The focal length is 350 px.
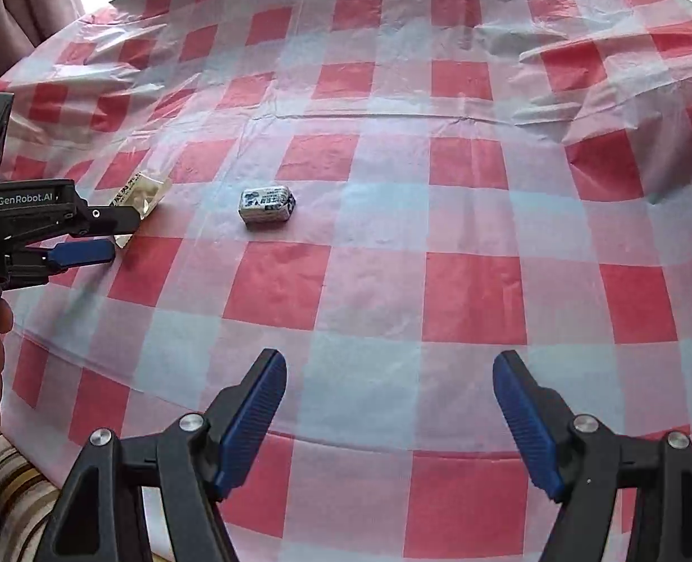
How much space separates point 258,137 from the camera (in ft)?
0.908

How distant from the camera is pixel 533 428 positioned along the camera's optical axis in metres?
0.073

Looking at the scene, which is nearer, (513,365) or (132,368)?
(513,365)

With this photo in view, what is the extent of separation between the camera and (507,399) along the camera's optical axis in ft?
0.312

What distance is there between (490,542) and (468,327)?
0.113 meters

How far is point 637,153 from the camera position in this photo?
17.3 centimetres

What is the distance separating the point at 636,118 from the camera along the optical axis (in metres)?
0.166

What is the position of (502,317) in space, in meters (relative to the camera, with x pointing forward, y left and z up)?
(0.170, -0.082, -0.020)

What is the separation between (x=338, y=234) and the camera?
0.212m

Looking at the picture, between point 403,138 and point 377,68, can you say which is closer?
point 403,138

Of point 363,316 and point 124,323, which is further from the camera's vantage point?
point 124,323

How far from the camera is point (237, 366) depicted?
177 mm

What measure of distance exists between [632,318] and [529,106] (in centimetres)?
19.6

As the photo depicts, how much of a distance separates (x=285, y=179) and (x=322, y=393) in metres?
0.154

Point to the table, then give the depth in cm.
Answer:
(497, 229), 19.7 cm

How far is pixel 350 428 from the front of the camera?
15.5 cm

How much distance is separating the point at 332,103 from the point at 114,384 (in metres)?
0.284

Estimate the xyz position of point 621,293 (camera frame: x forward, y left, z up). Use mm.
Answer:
(161, -166, -10)

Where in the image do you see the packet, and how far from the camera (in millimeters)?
[145,193], 238 millimeters

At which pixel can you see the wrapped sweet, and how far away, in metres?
[267,204], 0.214 metres
